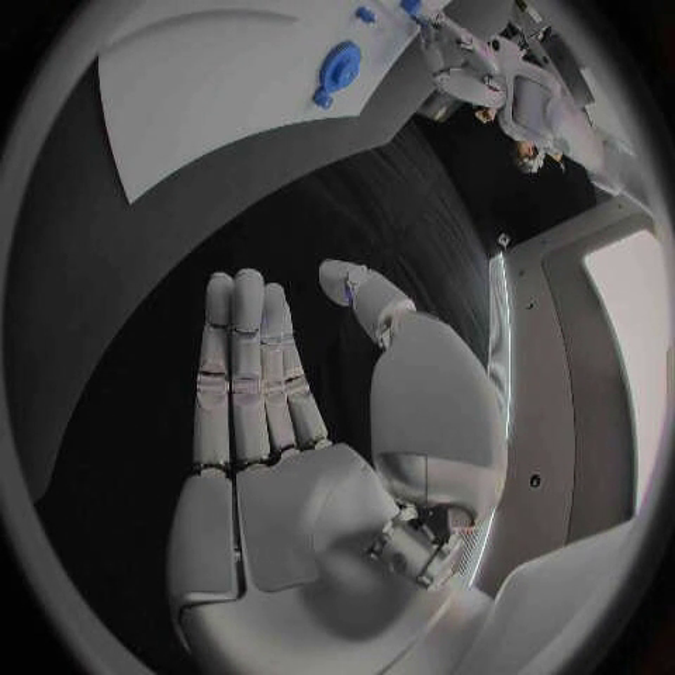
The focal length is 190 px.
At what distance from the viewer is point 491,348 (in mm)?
1408

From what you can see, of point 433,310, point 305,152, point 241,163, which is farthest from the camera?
point 433,310

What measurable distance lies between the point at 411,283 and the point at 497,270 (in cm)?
184.1

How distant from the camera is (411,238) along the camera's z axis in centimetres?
98.0

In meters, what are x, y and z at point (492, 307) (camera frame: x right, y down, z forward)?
(1.715, -0.242, 1.590)

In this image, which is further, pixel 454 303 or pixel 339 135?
pixel 454 303

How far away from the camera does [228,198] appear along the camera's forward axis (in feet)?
0.736

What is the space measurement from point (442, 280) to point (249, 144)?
1232 millimetres

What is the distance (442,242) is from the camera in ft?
3.899

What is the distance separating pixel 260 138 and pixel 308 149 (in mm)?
146

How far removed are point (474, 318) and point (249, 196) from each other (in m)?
1.686

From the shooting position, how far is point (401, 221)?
959mm

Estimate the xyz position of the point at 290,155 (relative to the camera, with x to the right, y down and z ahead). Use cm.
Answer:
(-7.1, -24.5, 26.2)

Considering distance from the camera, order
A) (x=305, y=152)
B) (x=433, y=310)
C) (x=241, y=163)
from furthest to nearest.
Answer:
(x=433, y=310) → (x=305, y=152) → (x=241, y=163)

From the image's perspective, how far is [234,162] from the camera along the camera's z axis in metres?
0.175

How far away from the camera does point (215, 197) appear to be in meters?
0.197

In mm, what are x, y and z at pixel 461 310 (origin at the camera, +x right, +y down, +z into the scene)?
(945, -149, 1191)

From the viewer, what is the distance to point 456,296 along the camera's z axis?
46.07 inches

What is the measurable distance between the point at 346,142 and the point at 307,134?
200mm

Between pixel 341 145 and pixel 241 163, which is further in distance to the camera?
pixel 341 145

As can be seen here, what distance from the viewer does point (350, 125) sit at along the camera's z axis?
315 mm

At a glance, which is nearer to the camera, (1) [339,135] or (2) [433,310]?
(1) [339,135]

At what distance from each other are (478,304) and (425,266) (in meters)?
0.899
